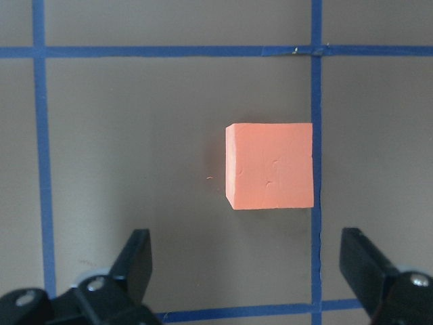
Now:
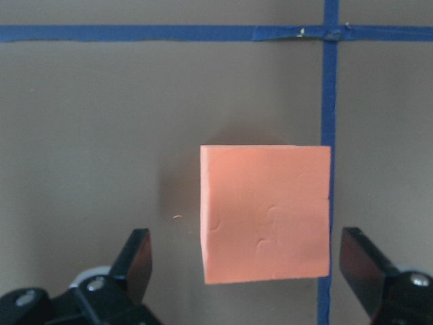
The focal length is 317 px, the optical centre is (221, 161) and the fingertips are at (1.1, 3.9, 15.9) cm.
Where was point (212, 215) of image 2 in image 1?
[237, 165]
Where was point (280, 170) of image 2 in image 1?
[280, 137]
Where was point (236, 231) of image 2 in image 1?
[253, 176]
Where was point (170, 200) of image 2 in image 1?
[204, 166]
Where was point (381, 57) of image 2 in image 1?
[353, 67]
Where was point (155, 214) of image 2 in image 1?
[194, 176]
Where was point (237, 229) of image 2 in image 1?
[253, 174]
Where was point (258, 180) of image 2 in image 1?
[265, 144]
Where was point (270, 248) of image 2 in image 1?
[275, 187]
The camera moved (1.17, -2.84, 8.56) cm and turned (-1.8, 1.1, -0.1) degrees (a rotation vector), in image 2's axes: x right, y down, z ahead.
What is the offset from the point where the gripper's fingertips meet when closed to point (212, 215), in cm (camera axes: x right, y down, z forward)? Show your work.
In image 1: (237, 165)
Lens distortion: small
Corrected for the turn = (237, 165) rotated by (1.8, -1.1, 0.1) degrees = (231, 155)
Parallax in y = 155 - 215 = -60 px
Pixels from centre = 155 - 161 = -6 px
Depth = (focal length × move down - pixels from centre × move ahead) / parallax = (317 × (-2.84) - (-6) × 8.56) / (-60) = (-900.28 - (-51.36)) / (-60) = -848.92 / (-60) = 14.1 cm
Right of the camera = (x - centre x) × depth / focal length = (212 - 221) × 14.1 / 317 = -0.4 cm
Down from the camera = (y - centre y) × depth / focal length = (215 - 161) × 14.1 / 317 = 2.4 cm
From the fingertips = (right, down, depth) - fingertips = (-0.4, 2.4, 14.1) - (1.1, 3.9, 15.9) = (-1.5, -1.5, -1.8) cm
Would the fingertips close on that exact spot? maybe
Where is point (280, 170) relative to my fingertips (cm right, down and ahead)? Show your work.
In image 1: (280, 137)
Lens distortion: small
Corrected for the turn = (280, 137) rotated by (1.8, -1.1, 0.1) degrees = (274, 127)
Parallax in y = 127 - 170 = -43 px
Pixels from centre = 127 - 161 = -34 px
Depth = (focal length × move down - pixels from centre × move ahead) / parallax = (317 × (-2.84) - (-34) × 8.56) / (-43) = (-900.28 - (-291.04)) / (-43) = -609.24 / (-43) = 14.2 cm
Right of the camera = (x - centre x) × depth / focal length = (280 - 221) × 14.2 / 317 = 2.6 cm
Down from the camera = (y - centre y) × depth / focal length = (170 - 161) × 14.2 / 317 = 0.4 cm
From the fingertips = (right, down, depth) - fingertips = (2.6, 0.4, 14.2) - (1.1, 3.9, 15.9) = (1.5, -3.5, -1.7) cm
Would the fingertips close on that exact spot? no
